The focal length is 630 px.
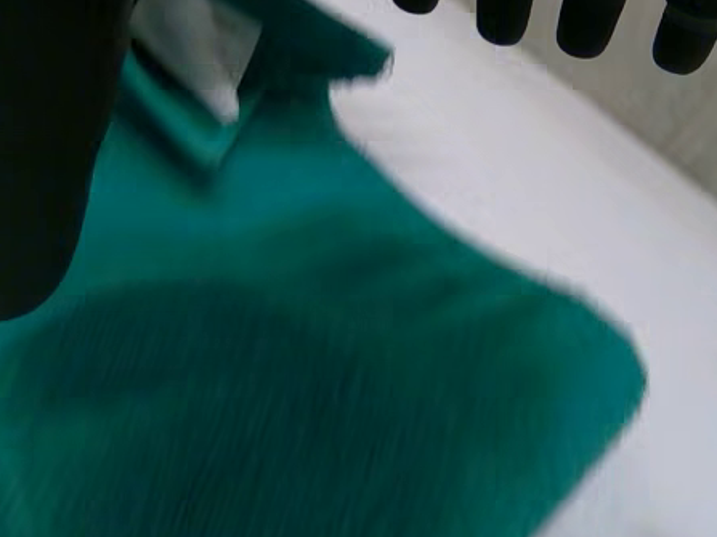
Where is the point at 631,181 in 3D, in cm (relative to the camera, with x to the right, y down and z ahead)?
(23.6, -7.5, 53.6)

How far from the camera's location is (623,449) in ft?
0.798

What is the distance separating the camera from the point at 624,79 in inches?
27.39

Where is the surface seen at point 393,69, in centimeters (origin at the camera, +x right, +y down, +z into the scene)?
(2.7, -14.9, 47.1)

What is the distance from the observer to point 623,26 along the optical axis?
2.260 feet

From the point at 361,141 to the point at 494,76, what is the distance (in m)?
0.299

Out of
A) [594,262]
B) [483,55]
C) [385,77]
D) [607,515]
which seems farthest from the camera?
[483,55]

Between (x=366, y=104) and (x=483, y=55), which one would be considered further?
(x=483, y=55)

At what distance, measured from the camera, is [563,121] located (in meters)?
0.590

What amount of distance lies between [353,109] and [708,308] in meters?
0.256

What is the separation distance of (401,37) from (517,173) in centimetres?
20.1

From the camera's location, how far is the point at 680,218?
520mm

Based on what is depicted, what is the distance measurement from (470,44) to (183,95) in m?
0.481

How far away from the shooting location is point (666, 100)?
668 mm

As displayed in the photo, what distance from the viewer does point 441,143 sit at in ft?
1.314

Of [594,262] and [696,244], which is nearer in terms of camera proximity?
[594,262]

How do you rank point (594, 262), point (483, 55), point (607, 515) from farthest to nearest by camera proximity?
point (483, 55) > point (594, 262) > point (607, 515)

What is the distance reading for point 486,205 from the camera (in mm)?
358

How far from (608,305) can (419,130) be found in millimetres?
159

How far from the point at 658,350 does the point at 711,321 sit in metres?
0.088

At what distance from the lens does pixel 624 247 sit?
40.4cm

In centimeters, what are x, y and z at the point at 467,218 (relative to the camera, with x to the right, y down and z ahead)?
(5.8, -2.7, 33.5)

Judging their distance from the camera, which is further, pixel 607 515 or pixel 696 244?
pixel 696 244
